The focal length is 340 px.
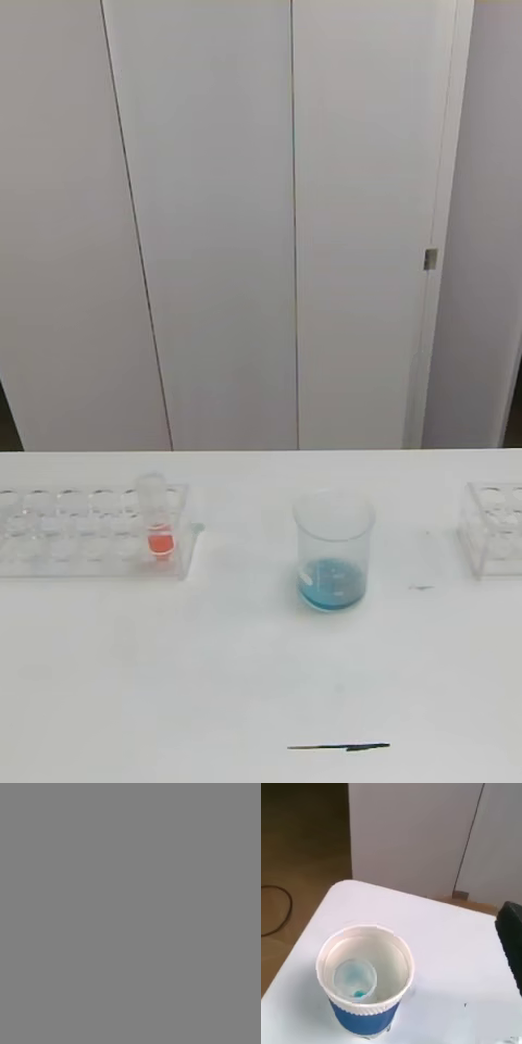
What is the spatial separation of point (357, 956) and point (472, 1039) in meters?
0.140

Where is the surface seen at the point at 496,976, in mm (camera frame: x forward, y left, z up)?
(374, -108, -67)

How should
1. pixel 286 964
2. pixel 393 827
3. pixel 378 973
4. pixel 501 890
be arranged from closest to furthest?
pixel 378 973 → pixel 286 964 → pixel 393 827 → pixel 501 890

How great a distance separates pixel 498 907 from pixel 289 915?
839 millimetres

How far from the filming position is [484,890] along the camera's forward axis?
1.338m

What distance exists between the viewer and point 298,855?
1.649 m

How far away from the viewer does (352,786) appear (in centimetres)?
99.1

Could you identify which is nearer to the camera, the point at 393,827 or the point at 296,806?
the point at 393,827

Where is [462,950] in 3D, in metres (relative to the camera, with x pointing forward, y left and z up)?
(0.393, -0.078, -0.042)

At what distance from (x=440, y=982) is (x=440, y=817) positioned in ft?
2.758

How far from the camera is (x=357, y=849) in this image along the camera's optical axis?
1172 millimetres

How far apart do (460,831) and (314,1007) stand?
95.2cm

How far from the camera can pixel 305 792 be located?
201.8 centimetres

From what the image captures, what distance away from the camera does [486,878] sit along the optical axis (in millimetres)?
1293

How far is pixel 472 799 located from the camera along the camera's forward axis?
1.072 m

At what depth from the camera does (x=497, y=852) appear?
3.937ft

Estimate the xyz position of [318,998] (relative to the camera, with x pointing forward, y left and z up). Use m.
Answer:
(0.343, 0.076, -0.089)

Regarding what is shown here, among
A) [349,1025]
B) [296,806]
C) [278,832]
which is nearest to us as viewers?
[349,1025]

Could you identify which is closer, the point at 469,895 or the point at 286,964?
the point at 286,964

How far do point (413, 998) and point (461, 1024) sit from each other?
5.2 cm

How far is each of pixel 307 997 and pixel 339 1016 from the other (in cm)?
5.9

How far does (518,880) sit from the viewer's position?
49.84 inches

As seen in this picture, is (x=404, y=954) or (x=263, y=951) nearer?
(x=404, y=954)
